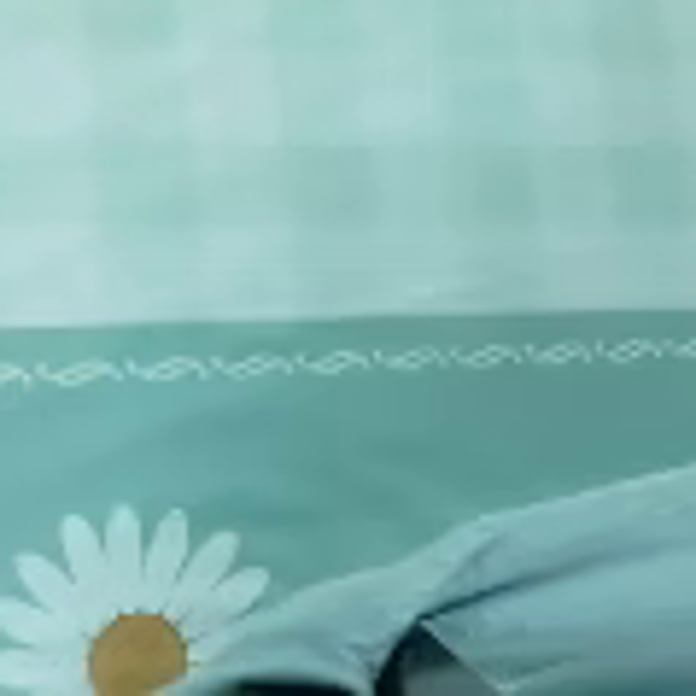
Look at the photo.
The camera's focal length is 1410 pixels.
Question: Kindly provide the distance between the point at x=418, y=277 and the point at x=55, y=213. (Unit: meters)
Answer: ~0.154 m

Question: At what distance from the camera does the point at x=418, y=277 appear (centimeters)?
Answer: ~60.9 cm

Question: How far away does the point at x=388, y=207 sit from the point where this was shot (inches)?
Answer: ~24.1 in

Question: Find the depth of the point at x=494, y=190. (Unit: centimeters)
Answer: ~63.0 cm

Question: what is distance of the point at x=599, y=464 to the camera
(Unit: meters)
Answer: ~0.610 m

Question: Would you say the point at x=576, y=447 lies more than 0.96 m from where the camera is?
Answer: No

